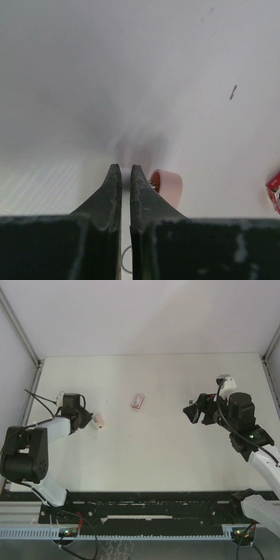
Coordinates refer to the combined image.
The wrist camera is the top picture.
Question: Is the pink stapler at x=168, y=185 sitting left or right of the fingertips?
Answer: Should be right.

